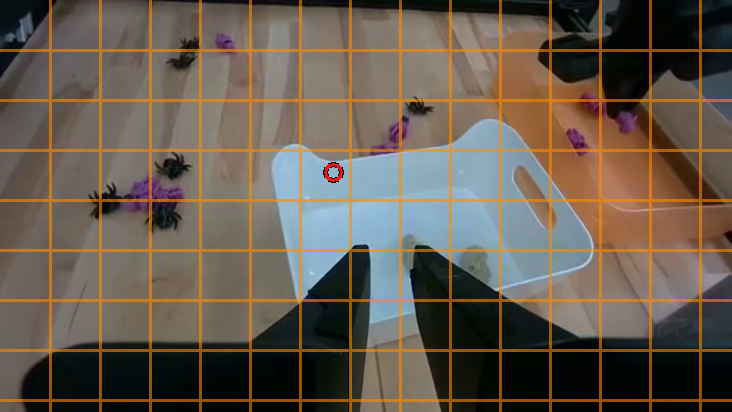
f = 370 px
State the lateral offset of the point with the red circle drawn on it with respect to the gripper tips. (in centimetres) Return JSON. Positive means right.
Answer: {"right_cm": -3.5}
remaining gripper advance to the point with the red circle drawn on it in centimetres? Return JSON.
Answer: {"estimate_cm": 19.0}
